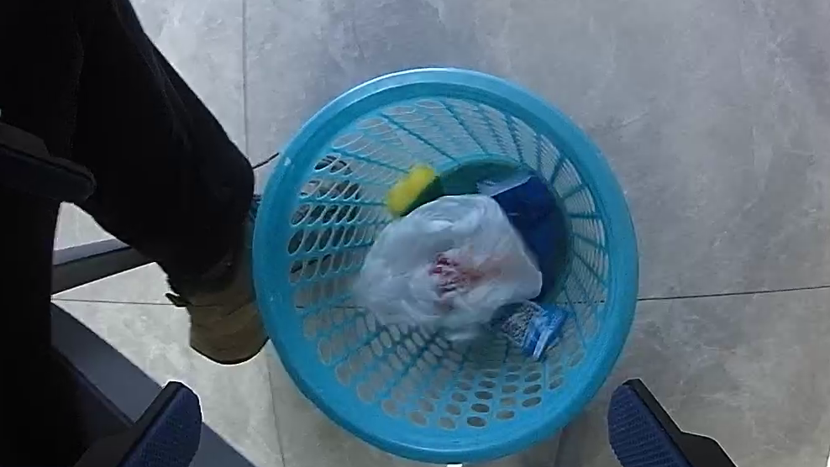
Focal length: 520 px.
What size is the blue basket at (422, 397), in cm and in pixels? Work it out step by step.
Actual size ≈ 27.1 cm
Edges: (272, 177), (618, 354)
Size in the image = √((618 - 272)² + (354 - 177)²) = 389 px
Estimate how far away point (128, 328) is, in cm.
75.3
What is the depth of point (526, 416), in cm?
34.6
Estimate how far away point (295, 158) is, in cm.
36.3
